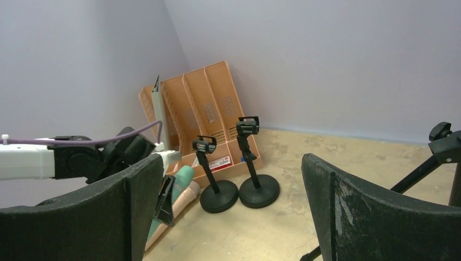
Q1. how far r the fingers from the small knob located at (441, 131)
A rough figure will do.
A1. 27 centimetres.

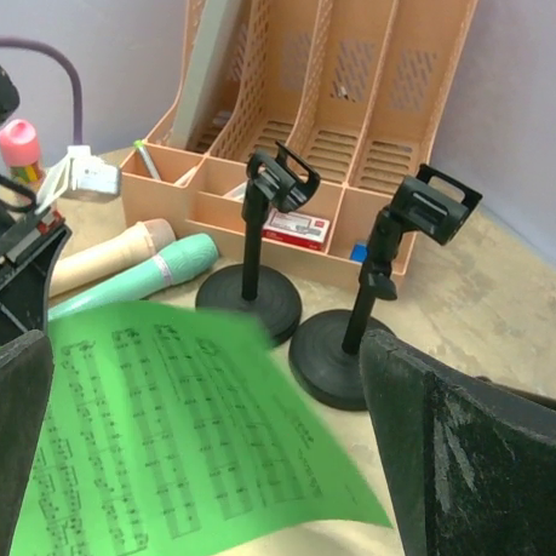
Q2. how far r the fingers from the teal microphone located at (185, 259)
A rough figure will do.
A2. 42 centimetres.

